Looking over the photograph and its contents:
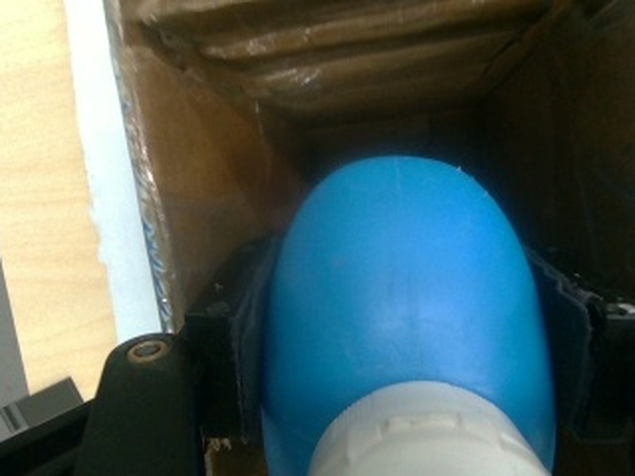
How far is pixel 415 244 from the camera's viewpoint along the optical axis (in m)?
0.08

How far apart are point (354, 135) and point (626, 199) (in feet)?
0.53

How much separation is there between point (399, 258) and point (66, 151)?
28.1 centimetres

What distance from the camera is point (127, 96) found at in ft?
0.28

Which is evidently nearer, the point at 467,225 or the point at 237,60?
the point at 467,225

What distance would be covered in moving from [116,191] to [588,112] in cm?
26.0

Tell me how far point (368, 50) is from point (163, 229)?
0.08 meters

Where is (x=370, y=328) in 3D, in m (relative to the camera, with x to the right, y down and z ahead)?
(0.009, 0.015, 0.071)

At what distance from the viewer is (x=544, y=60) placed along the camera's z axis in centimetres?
12.1

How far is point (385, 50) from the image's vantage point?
0.419 ft

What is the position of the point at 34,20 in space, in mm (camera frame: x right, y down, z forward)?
(-176, -136, 284)

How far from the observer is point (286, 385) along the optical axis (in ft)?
0.24

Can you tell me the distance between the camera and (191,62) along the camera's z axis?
4.25 inches

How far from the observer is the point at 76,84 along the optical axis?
27.7 cm

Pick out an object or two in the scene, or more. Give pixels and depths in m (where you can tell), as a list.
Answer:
- blue bottle (407, 288): 0.073 m
- white cap (423, 441)

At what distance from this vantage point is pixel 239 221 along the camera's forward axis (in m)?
0.10

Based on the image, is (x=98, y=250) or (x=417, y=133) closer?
(x=417, y=133)

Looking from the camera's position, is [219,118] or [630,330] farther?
[219,118]
